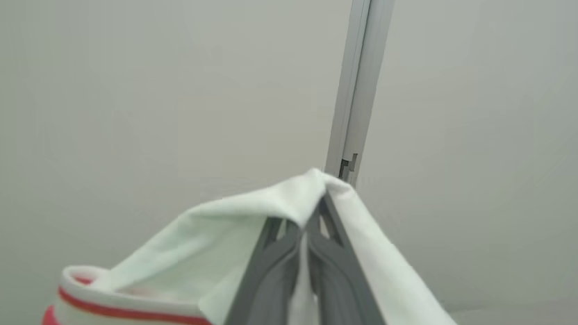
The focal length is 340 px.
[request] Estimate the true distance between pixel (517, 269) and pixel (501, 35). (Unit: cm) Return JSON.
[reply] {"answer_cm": 55}
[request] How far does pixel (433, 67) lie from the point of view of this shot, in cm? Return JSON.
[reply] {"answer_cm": 57}
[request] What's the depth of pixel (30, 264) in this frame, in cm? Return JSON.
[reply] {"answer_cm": 54}
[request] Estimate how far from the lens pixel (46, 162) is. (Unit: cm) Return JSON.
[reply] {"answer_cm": 50}
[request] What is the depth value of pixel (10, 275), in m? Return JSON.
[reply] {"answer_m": 0.53}
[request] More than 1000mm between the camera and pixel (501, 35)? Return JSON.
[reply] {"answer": false}
